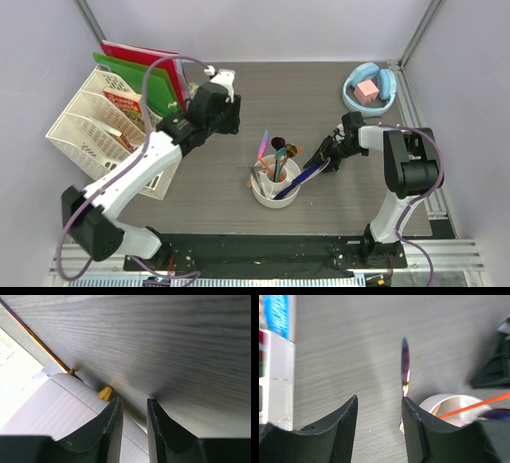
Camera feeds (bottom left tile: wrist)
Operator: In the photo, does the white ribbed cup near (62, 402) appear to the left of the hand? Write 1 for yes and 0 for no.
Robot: 1
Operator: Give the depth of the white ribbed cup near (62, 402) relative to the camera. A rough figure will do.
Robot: Looks like 20 centimeters.
